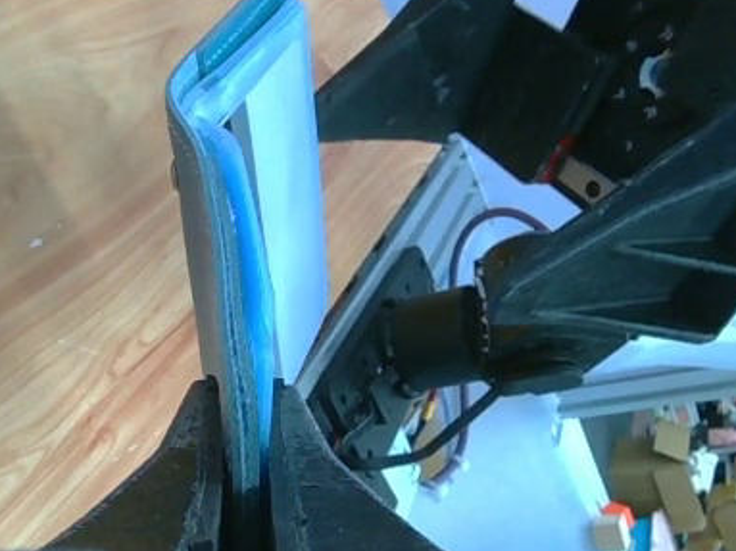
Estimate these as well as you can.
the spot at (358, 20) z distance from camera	66.2 cm
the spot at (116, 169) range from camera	36.9 cm
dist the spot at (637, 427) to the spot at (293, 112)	459.5 cm
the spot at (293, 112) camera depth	19.5 cm
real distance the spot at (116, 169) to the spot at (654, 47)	22.4 cm
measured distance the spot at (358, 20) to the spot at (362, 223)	18.2 cm
